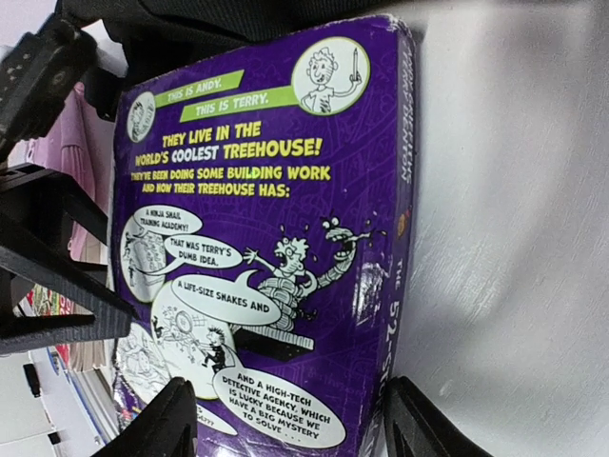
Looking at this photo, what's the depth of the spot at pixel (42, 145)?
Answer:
0.199 m
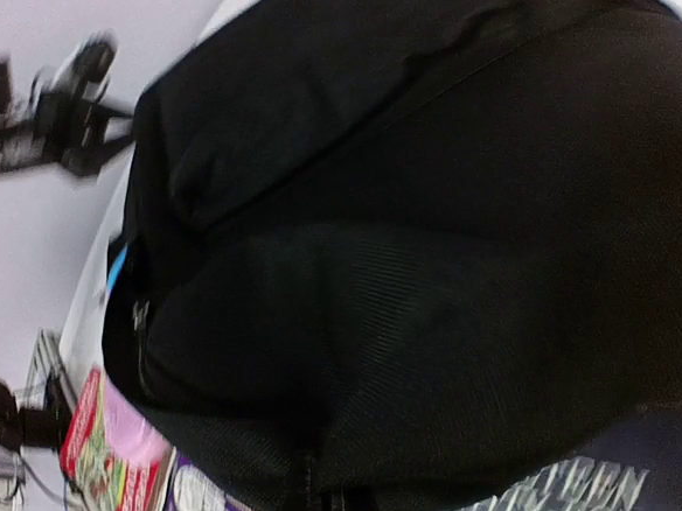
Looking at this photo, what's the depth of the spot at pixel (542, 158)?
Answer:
0.161 m
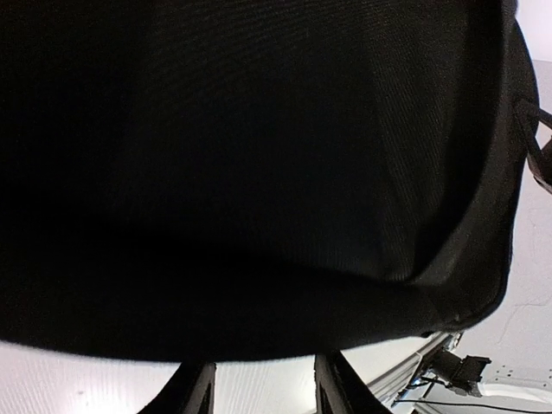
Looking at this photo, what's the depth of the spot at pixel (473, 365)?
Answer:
0.463 m
